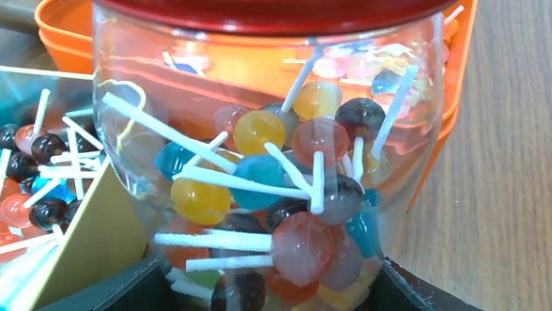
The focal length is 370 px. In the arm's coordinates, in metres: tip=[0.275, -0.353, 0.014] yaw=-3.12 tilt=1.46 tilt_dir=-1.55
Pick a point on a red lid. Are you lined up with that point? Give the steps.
Red lid: at (241, 0)
Spot straight below the gripper: (275, 264)
Gap right in the image ≈ 0.003 m
Gap up in the image ≈ -0.013 m, ignoring height (the point only appears above the landing spot because of the viewpoint)
Image right, in the arm's axes = (cos(yaw), sin(yaw)) = (cos(-3.12), sin(-3.12)) = (-1.000, -0.022)
Image up, in the arm's axes = (-sin(yaw), cos(yaw)) = (0.022, -1.000)
Move = gap right × image right + gap up × image up = 0.003 × (-1.000, -0.022) + (-0.013) × (0.022, -1.000) = (-0.003, 0.013) m
Target = tip + move = (0.275, -0.353) + (-0.003, 0.013) = (0.272, -0.340) m
Length of the move = √((-0.003)² + 0.013²) = 0.013 m
Lined up (within 0.02 m)? 0.013 < 0.02, so yes
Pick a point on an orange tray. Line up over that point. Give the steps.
Orange tray: at (64, 16)
Spot straight below the gripper: (275, 264)
Gap right in the image ≈ -0.102 m
Gap up in the image ≈ 0.108 m
Image right, in the arm's axes = (cos(yaw), sin(yaw)) = (cos(-3.12), sin(-3.12)) = (-1.000, -0.022)
Image up, in the arm's axes = (-sin(yaw), cos(yaw)) = (0.022, -1.000)
Move = gap right × image right + gap up × image up = -0.102 × (-1.000, -0.022) + 0.108 × (0.022, -1.000) = (0.104, -0.106) m
Target = tip + move = (0.275, -0.353) + (0.104, -0.106) = (0.379, -0.459) m
Length of the move = √(0.104² + (-0.106)²) = 0.148 m
Lined up before moving (within 0.02 m)? 0.148 ≥ 0.02, so no
